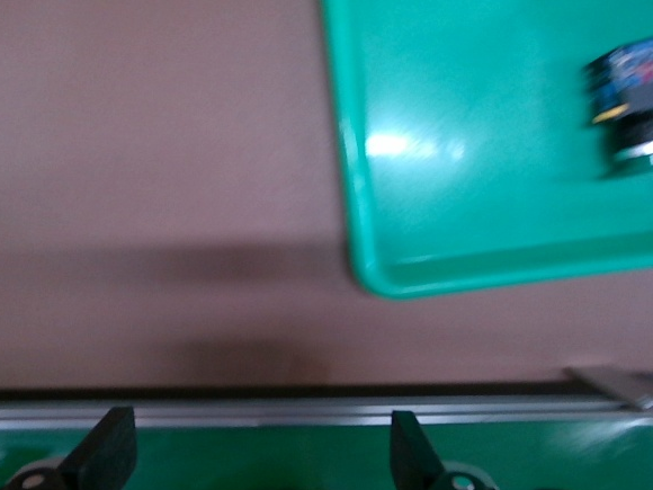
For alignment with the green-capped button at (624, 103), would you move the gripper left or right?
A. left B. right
B.

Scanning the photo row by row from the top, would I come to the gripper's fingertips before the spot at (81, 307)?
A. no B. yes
A.

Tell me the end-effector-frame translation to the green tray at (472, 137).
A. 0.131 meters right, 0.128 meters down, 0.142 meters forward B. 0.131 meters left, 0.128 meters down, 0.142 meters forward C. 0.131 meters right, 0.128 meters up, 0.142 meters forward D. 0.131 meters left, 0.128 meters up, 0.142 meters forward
C.

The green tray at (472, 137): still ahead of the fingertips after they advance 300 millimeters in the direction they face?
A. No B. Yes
A.

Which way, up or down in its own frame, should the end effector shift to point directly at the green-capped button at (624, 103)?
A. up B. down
A.

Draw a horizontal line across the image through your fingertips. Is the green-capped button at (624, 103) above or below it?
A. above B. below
A.

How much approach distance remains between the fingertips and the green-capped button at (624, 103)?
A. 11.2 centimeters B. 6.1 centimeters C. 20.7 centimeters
A.

